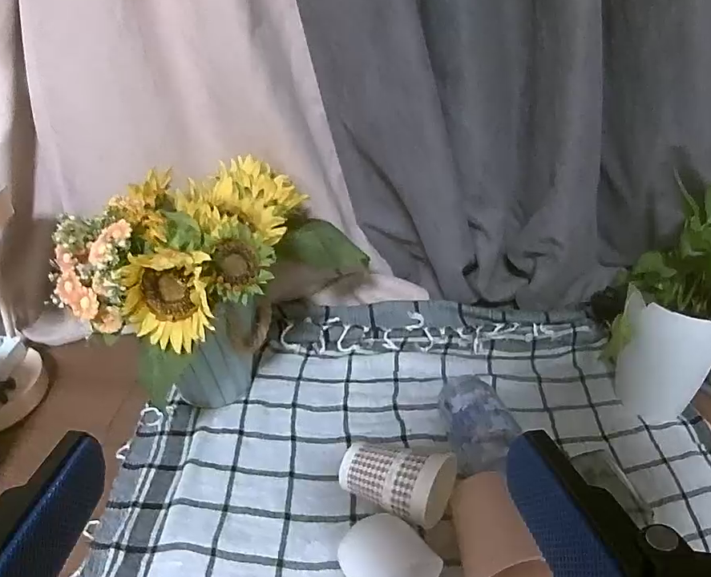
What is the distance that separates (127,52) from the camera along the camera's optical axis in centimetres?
43.0

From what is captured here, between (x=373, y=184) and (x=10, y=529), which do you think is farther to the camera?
(x=373, y=184)

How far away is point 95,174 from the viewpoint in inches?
19.27

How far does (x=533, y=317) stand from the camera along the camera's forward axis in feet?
1.870

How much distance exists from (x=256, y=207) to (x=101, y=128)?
20.7 centimetres

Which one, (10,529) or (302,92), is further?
(302,92)

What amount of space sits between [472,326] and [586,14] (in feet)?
1.217

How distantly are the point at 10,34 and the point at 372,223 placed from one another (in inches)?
18.94

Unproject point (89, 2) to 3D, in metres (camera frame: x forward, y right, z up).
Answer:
(0.404, -0.273, 0.307)

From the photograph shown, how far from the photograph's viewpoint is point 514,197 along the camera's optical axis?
20.03 inches

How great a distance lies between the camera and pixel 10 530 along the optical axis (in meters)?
0.060

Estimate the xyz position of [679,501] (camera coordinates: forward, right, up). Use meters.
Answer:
(0.360, 0.310, -0.195)

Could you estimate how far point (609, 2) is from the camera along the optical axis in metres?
0.422

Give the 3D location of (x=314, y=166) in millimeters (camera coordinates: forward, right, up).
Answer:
(491, -40, 124)

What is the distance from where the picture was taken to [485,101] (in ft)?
1.485

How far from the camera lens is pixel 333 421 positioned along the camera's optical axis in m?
0.465

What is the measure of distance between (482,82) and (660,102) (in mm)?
236

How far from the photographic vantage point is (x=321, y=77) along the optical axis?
0.448 meters

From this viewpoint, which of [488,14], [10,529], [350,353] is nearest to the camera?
[10,529]

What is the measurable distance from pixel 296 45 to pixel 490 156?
8.73 inches

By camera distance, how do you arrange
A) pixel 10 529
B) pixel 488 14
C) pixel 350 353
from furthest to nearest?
pixel 350 353 → pixel 488 14 → pixel 10 529

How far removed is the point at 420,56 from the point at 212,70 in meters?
0.204
